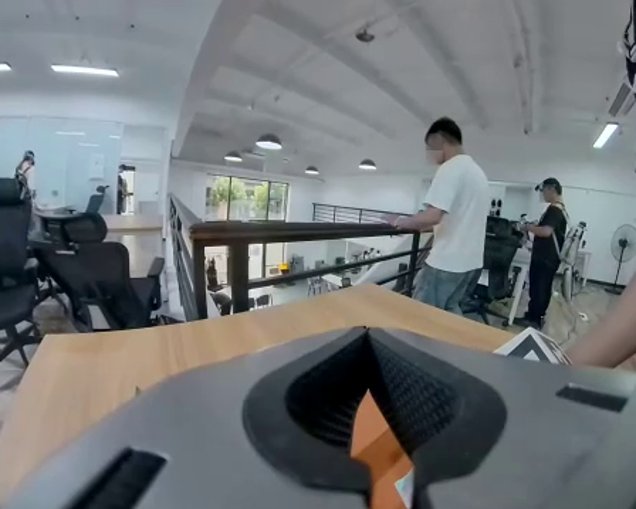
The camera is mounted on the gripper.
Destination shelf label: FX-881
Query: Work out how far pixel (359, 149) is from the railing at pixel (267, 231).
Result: 6.94 meters
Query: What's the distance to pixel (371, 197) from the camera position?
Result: 6.47 meters
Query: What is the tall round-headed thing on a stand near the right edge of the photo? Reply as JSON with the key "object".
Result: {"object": "fan"}
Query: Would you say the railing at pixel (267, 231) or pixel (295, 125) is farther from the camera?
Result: pixel (295, 125)
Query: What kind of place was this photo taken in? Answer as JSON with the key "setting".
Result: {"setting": "upper level of an open office or workspace"}
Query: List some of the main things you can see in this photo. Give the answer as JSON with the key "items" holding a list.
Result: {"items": ["office chairs", "people", "railing", "wooden table", "ceiling lights", "windows", "fan"]}
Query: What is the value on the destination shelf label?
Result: The destination shelf label is FX-881.
